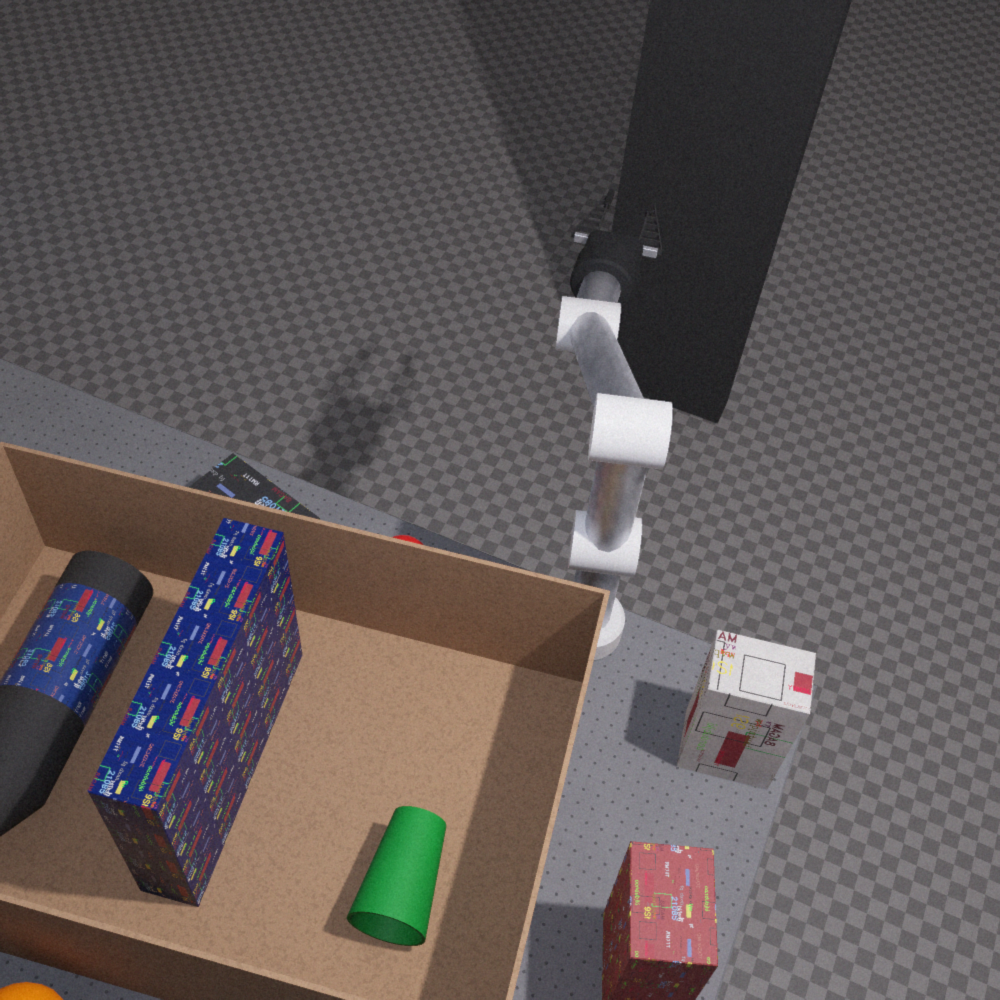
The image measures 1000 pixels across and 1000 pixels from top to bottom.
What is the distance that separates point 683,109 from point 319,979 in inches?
61.00

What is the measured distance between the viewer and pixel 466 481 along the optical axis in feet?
8.013

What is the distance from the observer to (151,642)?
1231 millimetres

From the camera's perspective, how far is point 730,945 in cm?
108.2

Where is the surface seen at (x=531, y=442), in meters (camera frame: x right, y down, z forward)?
(0.065, -0.119, 2.515)

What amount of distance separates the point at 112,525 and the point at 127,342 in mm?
1500

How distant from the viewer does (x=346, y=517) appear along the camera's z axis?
134.3 cm

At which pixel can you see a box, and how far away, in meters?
(660, 924), 0.918 meters

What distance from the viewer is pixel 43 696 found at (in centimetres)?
109.5

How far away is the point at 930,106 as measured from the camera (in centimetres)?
332.9

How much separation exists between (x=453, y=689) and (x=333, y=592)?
0.155 m

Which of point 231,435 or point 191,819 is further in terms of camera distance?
point 231,435

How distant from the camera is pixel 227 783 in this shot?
1071 mm

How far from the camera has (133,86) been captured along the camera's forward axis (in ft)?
10.414

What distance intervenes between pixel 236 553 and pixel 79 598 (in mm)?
210

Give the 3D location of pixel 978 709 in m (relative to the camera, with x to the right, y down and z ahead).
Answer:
(0.867, 0.380, 2.193)

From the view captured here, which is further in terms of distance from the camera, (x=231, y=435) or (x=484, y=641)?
(x=231, y=435)

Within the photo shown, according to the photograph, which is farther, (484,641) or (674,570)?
(674,570)
